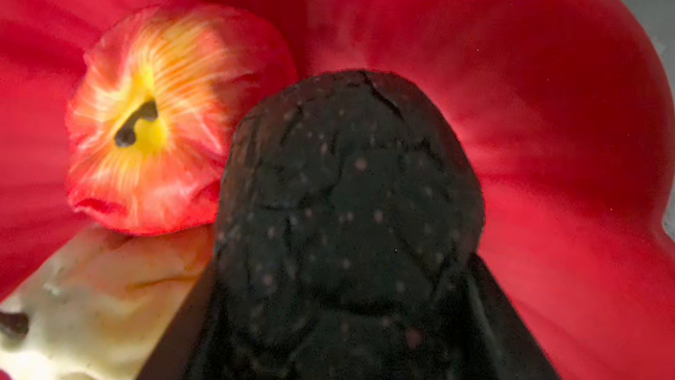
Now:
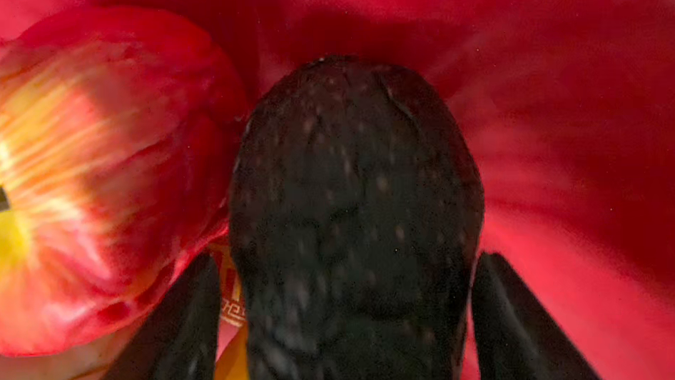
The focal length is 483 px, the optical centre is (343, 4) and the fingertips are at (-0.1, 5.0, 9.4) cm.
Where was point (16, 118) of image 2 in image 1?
[170, 42]
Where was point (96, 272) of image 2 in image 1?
[214, 150]
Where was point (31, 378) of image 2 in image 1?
[142, 264]
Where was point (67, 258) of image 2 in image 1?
[194, 142]
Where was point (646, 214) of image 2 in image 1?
[593, 159]
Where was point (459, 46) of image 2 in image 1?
[455, 39]
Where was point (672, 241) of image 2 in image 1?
[612, 175]
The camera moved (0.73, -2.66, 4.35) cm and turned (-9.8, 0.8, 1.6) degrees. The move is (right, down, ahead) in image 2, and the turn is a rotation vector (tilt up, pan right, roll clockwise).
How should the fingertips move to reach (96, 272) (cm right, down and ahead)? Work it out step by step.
Match in image 1: (214, 150)
Lens distortion: small
With the camera's turn undone = (214, 150) rotated by (9.8, -0.8, -1.6) degrees = (214, 67)
Shift in y = 67 - 272 = -205 px
Pixels from centre = 67 - 4 = 63 px
Depth = (focal length × move down - pixels from centre × move ahead) / shift = (483 × (-2.66) - 63 × 4.35) / (-205) = (-1284.78 - 274.05) / (-205) = -1558.83 / (-205) = 7.6 cm
Right of the camera ≈ -3.9 cm
Down from the camera ≈ 3.9 cm
Offset = (right, down, depth) - fingertips = (-3.9, 3.9, 7.6) - (-0.1, 5.0, 9.4) = (-3.8, -1.1, -1.8) cm
Between the fingers? no
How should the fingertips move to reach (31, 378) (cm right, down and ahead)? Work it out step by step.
Match in image 1: (142, 264)
Lens distortion: small
With the camera's turn undone = (142, 264) rotated by (9.8, -0.8, -1.6) degrees = (155, 172)
Shift in y = 172 - 378 = -206 px
Pixels from centre = 172 - 4 = 168 px
Depth = (focal length × move down - pixels from centre × move ahead) / shift = (483 × (-2.66) - 168 × 4.35) / (-206) = (-1284.78 - 730.8) / (-206) = -2015.58 / (-206) = 9.8 cm
Right of the camera ≈ -6.4 cm
Down from the camera ≈ 7.1 cm
Offset = (right, down, depth) - fingertips = (-6.4, 7.1, 9.8) - (-0.1, 5.0, 9.4) = (-6.3, 2.1, 0.4) cm
Between the fingers? no
